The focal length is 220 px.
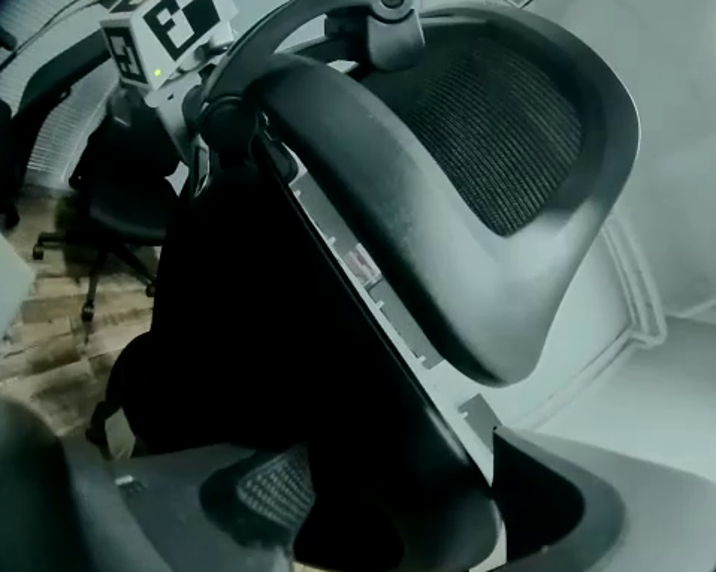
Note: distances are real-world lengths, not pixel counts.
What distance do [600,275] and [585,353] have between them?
2.701ft

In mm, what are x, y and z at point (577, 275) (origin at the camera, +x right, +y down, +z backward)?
(2056, -174, -1544)

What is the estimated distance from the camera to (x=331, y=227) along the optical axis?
196.1 cm

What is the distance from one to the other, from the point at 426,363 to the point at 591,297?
1.82m

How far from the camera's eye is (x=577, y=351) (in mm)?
1521

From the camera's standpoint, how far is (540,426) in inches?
60.05

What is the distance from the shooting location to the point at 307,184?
202.0cm

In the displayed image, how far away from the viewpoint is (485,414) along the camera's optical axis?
158.3cm

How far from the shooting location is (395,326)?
5.645 ft

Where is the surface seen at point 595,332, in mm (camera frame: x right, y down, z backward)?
(2367, 395, -1477)

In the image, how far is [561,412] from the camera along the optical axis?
4.872 ft

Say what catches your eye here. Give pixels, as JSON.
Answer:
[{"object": "backrest", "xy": [504, 130]}]

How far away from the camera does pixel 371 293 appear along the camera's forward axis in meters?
1.80
